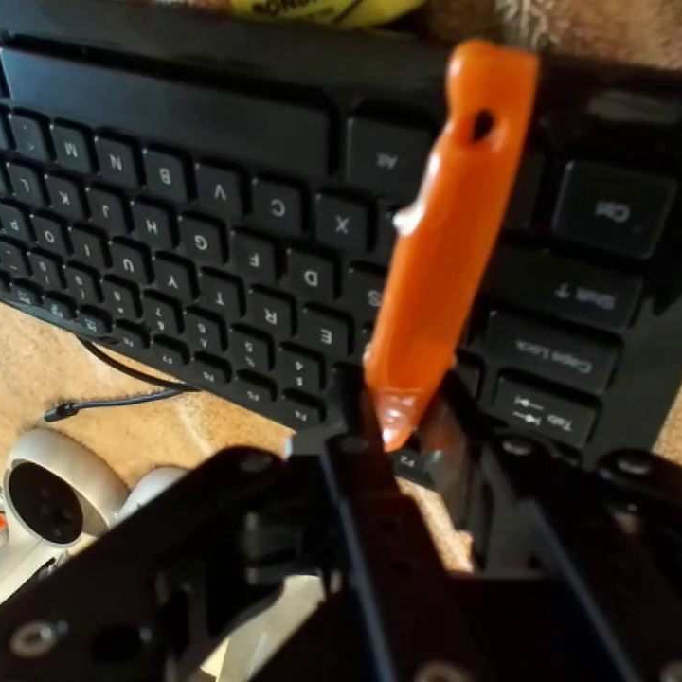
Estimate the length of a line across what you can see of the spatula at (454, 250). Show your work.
Physical span ≈ 1.8 cm
Opposite edges: (396, 230), (487, 262)
Apparent span = √((487 - 396)² + (262 - 230)²) = 96 px
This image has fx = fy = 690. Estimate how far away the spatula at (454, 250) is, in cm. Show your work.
Distance from the camera = focal length · physical span / apparent span = 690 · 1.8 / 96 = 12.9 cm
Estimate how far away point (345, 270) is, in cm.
18.4
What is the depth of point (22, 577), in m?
0.455
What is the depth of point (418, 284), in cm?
13.3
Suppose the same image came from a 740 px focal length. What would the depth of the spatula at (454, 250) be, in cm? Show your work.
Distance from the camera = focal length · physical span / apparent span = 740 · 1.8 / 96 = 13.9 cm
